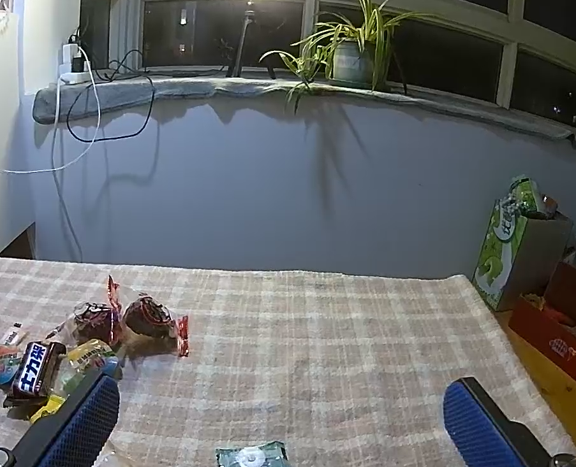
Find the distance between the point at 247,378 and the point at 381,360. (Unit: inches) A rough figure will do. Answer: approximately 5 inches
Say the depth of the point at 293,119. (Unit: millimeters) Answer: approximately 784 millimeters
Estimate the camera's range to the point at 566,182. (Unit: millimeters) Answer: approximately 843 millimeters
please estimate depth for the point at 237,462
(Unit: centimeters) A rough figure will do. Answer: approximately 22 centimeters
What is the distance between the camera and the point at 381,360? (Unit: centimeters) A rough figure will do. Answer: approximately 33 centimeters
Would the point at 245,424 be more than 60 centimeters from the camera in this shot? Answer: no
